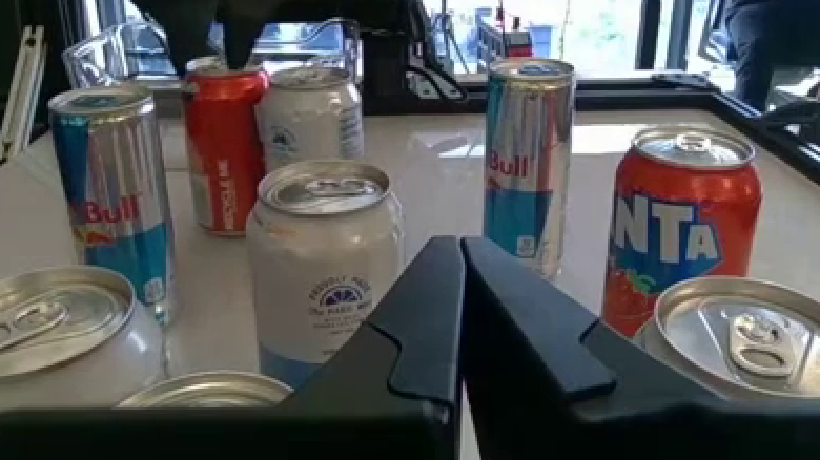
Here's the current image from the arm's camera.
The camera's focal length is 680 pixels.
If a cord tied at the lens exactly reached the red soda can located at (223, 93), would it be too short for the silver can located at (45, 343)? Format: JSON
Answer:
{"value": "no"}
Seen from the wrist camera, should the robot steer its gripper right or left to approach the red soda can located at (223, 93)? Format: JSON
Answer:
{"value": "left"}
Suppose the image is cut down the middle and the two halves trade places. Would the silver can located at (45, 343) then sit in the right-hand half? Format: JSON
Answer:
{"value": "yes"}
